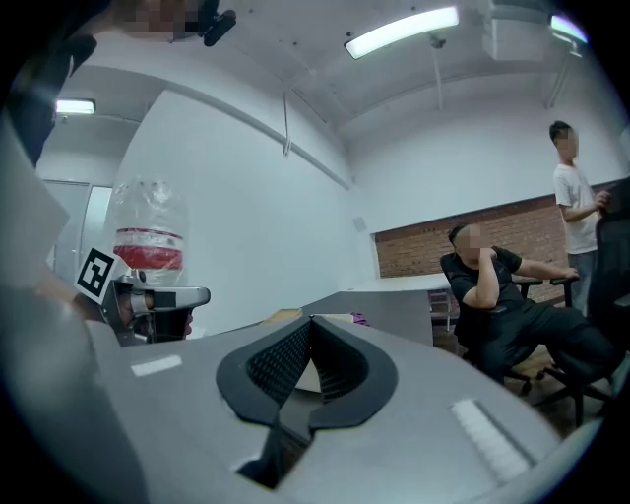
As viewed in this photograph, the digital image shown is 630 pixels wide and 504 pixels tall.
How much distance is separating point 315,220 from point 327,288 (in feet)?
2.058

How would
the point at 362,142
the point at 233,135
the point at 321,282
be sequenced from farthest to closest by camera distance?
the point at 362,142 > the point at 321,282 > the point at 233,135

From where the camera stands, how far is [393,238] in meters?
1.965

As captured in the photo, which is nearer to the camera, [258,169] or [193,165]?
[193,165]

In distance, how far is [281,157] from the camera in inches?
43.66

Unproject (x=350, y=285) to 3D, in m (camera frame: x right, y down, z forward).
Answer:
(0.410, 0.447, 1.634)

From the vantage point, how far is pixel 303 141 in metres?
1.318

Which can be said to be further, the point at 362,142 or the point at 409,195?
the point at 362,142

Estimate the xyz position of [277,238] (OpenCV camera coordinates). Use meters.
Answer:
(-0.248, -0.053, 0.957)

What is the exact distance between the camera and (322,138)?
1667 mm

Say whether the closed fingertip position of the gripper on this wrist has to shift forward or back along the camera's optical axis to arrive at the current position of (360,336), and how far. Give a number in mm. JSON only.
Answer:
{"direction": "back", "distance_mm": 33}

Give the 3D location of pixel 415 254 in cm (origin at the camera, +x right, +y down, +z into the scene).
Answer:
(135.0, 10.4, 176.4)

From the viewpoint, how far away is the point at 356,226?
2040mm

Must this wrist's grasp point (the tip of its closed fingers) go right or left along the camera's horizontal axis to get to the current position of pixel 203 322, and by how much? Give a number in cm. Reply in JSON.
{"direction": "left", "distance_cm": 49.1}

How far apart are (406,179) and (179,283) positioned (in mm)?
2366

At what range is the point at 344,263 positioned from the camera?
159.7 centimetres

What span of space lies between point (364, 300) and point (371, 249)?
116.9cm

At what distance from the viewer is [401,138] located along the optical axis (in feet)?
5.657

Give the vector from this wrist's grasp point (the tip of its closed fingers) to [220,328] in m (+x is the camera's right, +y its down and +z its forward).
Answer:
(-0.440, 0.332, 0.473)

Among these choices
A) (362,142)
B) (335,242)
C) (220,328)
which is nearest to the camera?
(220,328)

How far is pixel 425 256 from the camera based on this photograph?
168.3 centimetres

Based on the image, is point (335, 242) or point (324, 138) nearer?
point (335, 242)

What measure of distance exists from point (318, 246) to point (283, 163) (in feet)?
2.490

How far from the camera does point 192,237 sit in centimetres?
56.3

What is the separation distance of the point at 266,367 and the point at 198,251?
0.723 metres

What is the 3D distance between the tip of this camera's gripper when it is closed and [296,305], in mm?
952

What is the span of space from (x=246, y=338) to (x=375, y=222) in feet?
7.123
